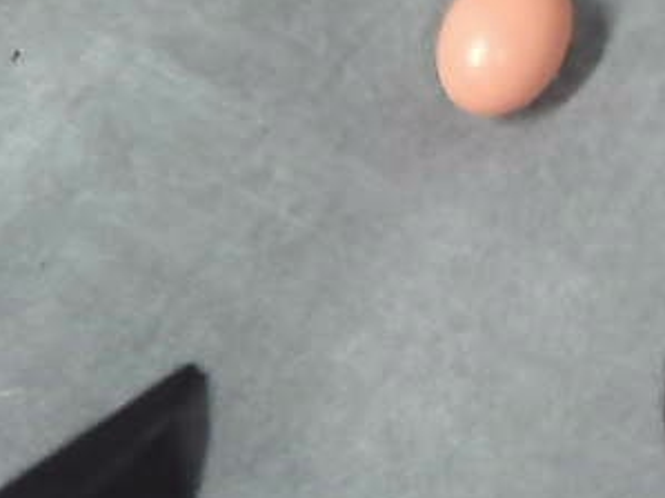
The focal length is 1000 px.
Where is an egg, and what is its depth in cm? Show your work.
Pixel: (503, 34)
Endpoints: (448, 9), (561, 66)
Size in pixels = √((561 − 448)² + (66 − 9)²) = 127 px
Real size ≈ 4.3 cm
Depth = focal length × real size / size in pixels = 1000 × 4.3 / 127 = 33.9 cm
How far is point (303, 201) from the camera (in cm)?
36.7
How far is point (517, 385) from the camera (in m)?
0.318
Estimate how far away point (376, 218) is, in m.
0.355
